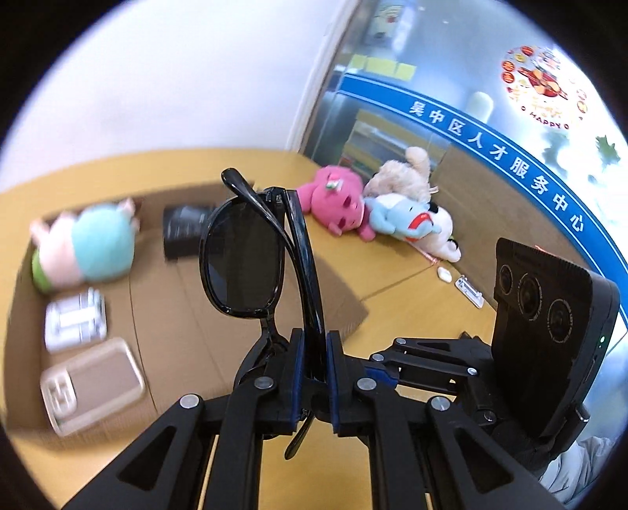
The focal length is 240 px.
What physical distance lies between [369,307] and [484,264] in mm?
464

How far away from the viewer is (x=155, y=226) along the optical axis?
0.370 m

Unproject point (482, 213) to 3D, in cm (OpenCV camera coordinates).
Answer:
(49.8, -17.5, 57.9)

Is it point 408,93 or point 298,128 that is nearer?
point 408,93

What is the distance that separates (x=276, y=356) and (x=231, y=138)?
947mm

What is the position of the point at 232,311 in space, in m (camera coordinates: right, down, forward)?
(-0.042, 0.020, 0.117)

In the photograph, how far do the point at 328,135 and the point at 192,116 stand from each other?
23.31 inches

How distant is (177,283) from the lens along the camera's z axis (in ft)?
1.038

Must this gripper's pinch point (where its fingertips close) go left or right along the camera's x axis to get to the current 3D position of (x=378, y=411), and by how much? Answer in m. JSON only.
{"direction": "right", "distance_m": 0.020}

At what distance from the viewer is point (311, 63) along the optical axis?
716 mm

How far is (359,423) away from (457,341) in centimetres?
12.3

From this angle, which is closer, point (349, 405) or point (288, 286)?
point (349, 405)

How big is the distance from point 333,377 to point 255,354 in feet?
0.168

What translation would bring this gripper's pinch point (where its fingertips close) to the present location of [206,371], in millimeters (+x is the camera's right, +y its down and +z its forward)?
(-125, 80, 114)

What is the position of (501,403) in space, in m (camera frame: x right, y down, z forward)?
(0.095, 0.067, 0.083)

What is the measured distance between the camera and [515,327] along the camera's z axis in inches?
3.66

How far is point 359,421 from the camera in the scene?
65mm

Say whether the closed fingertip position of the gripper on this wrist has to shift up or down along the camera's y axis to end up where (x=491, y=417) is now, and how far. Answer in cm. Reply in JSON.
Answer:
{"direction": "down", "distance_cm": 3.4}

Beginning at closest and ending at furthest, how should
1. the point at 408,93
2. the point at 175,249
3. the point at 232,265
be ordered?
the point at 232,265
the point at 175,249
the point at 408,93

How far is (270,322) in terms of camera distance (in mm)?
126

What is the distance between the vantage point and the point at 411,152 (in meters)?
0.609

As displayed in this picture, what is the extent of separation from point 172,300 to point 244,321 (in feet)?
0.355

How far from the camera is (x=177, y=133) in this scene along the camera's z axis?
0.655 metres

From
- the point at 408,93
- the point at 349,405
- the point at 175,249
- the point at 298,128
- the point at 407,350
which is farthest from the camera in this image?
the point at 298,128

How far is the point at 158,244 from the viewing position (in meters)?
0.355

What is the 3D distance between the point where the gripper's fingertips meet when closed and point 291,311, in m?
0.227
